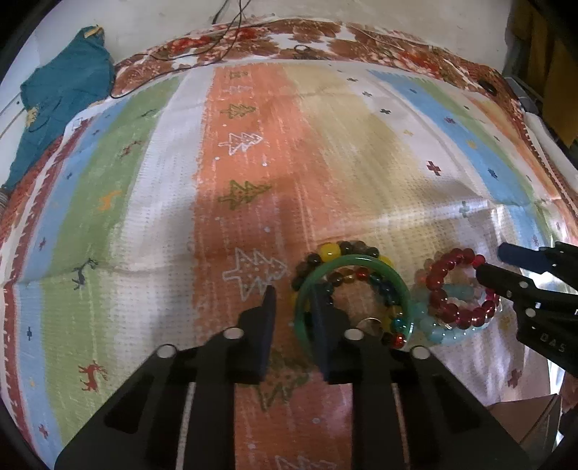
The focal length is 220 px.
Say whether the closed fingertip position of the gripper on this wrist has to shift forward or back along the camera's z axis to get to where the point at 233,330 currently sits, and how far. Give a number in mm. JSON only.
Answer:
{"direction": "back", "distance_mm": 52}

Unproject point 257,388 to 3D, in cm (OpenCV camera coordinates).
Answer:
(-1.9, 8.3, 10.2)

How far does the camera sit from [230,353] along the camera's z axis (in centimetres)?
6.8

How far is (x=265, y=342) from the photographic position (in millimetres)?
77

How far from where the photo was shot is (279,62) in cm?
34.2

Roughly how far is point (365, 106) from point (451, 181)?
0.493ft

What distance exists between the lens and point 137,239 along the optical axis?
139mm

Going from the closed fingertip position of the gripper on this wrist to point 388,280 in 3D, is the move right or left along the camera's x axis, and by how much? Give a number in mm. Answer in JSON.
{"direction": "right", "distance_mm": 60}

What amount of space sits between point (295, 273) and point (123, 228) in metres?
0.143

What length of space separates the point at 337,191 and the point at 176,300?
0.140 meters

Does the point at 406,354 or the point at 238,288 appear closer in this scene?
the point at 406,354

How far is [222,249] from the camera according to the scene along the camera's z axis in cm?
14.3

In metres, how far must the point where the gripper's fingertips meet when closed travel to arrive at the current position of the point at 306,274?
0.016

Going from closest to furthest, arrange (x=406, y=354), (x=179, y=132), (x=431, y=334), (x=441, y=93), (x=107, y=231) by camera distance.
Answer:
(x=406, y=354), (x=431, y=334), (x=107, y=231), (x=179, y=132), (x=441, y=93)

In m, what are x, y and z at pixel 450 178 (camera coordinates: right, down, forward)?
(0.166, -0.064, 0.185)

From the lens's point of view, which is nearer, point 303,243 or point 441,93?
point 303,243

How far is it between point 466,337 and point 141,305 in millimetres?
229

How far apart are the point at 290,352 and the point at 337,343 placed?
0.052m

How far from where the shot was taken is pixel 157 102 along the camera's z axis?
0.829 ft

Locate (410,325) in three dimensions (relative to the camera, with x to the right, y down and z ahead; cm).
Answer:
(7.1, 5.3, 11.4)

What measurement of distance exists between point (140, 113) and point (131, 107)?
0.214ft

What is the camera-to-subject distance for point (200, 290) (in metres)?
0.128

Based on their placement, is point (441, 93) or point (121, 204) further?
point (441, 93)

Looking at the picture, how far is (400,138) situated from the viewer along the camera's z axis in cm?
21.2

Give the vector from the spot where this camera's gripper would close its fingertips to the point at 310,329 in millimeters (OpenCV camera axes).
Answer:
(10, 17, -13)

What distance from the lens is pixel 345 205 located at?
0.534 ft

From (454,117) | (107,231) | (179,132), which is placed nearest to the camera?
(107,231)
